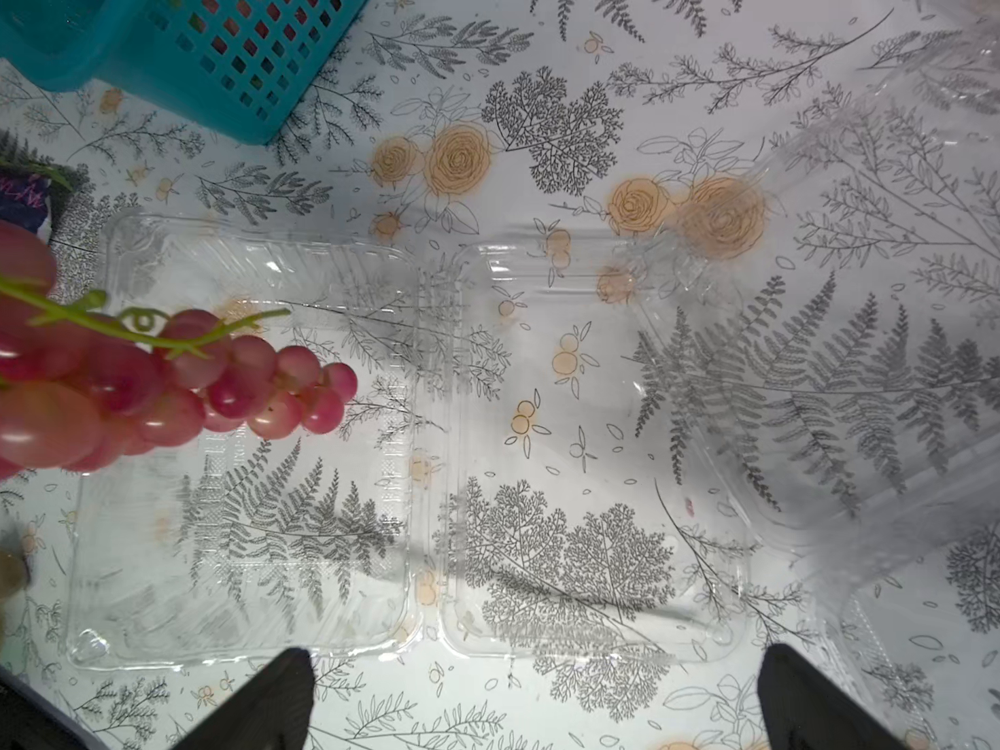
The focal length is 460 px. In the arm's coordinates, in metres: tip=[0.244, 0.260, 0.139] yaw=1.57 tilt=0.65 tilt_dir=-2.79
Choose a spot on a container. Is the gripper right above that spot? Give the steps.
Container: at (245, 542)
Where the gripper would land: (600, 566)
Offset right in the picture ≈ -0.208 m
Offset up in the picture ≈ 0.004 m
Picture right, in the arm's axes = (cos(yaw), sin(yaw)) = (cos(1.57), sin(1.57)) = (0.001, 1.000)
Picture up, in the arm's axes = (-sin(yaw), cos(yaw)) = (-1.000, 0.001)
Move = offset right · picture right + offset up · picture up = -0.208 · (0.001, 1.000) + 0.004 · (-1.000, 0.001) = (-0.004, -0.208) m
New position = tip + move = (0.244, 0.260) + (-0.004, -0.208) = (0.240, 0.052) m
Length of the move = √((-0.004)² + (-0.208)²) = 0.208 m
Lined up (within 0.02 m)? 0.208 ≥ 0.02, so no
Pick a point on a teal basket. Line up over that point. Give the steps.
Teal basket: at (222, 60)
Where the gripper would land: (600, 566)
Offset right in the picture ≈ -0.183 m
Offset up in the picture ≈ 0.238 m
Picture right, in the arm's axes = (cos(yaw), sin(yaw)) = (cos(1.57), sin(1.57)) = (0.001, 1.000)
Picture up, in the arm's axes = (-sin(yaw), cos(yaw)) = (-1.000, 0.001)
Move = offset right · picture right + offset up · picture up = -0.183 · (0.001, 1.000) + 0.238 · (-1.000, 0.001) = (-0.238, -0.183) m
New position = tip + move = (0.244, 0.260) + (-0.238, -0.183) = (0.006, 0.077) m
Length of the move = √((-0.238)² + (-0.183)²) = 0.300 m
Lined up before the move (within 0.02 m)? 0.300 ≥ 0.02, so no
